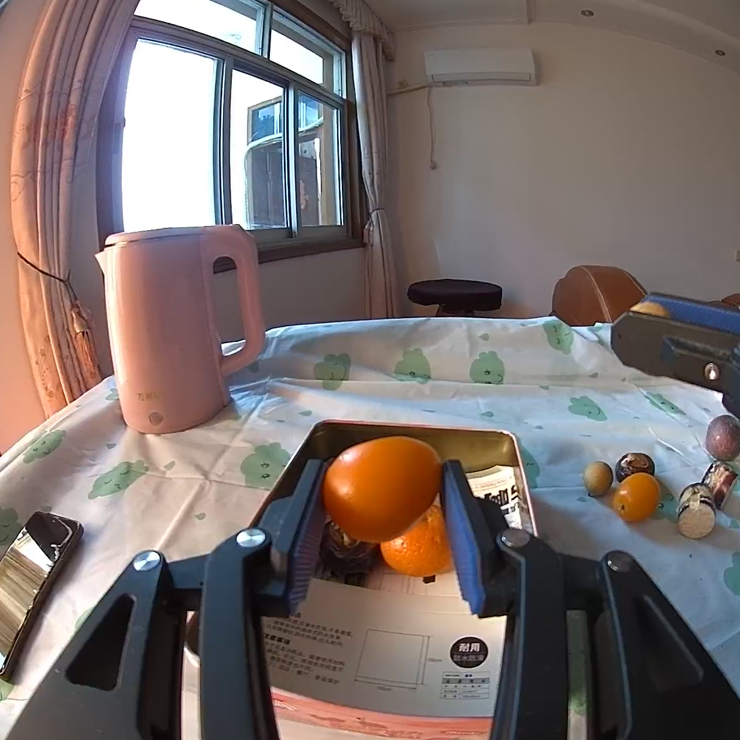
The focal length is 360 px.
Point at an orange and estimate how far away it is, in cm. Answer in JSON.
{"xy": [379, 487], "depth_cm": 9.9}
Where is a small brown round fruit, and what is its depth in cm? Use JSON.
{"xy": [596, 476], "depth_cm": 22.9}
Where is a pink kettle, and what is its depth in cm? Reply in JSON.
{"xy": [170, 366], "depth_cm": 32.4}
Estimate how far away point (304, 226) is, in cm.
181.6
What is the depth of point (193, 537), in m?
0.20
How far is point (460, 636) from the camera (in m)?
0.14
